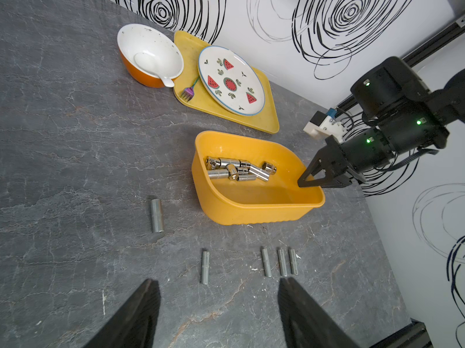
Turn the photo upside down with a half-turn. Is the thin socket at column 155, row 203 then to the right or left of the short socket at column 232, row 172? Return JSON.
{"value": "right"}

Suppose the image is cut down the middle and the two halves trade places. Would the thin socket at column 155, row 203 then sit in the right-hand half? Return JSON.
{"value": "yes"}

